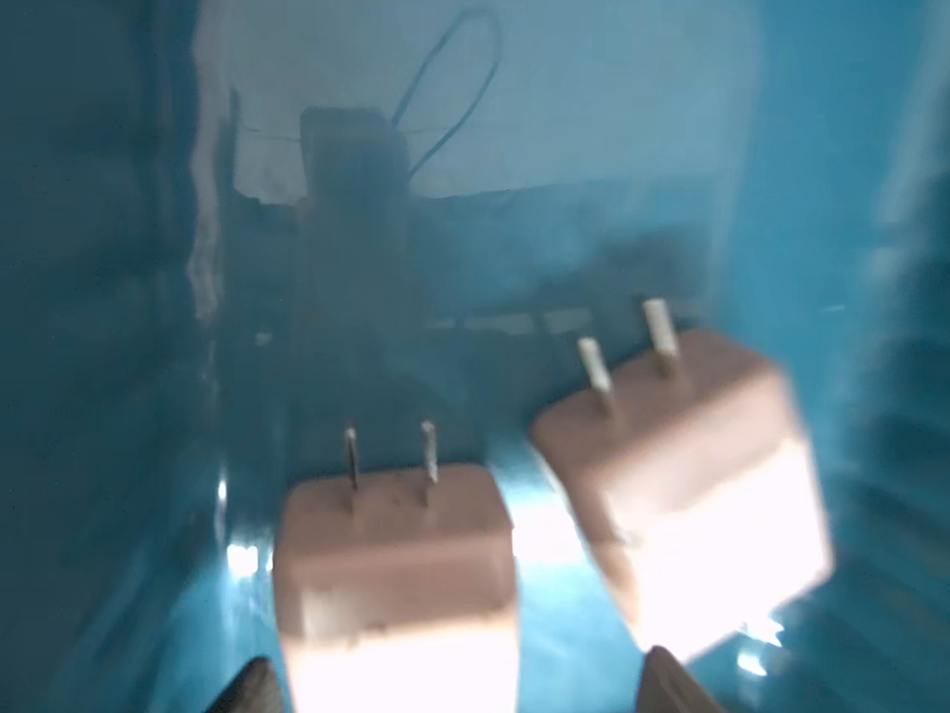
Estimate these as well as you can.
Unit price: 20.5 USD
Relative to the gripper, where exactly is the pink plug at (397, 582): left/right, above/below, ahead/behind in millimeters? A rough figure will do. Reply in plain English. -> 10 mm left, 16 mm up and 4 mm forward to reach the pink plug at (397, 582).
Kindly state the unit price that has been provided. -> The unit price is 20.5 USD.
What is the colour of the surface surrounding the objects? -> Glossy blue
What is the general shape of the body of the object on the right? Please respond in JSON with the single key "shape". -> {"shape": "rounded box"}
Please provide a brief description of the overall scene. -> Two pale plug adapters, each with a pair of metal prongs, rest on a glossy blue surface. Bright light falls on their lower portions, and reflections are visible on the surface. The dark tips of two gripper fingers appear at the bottom edge of the photograph.
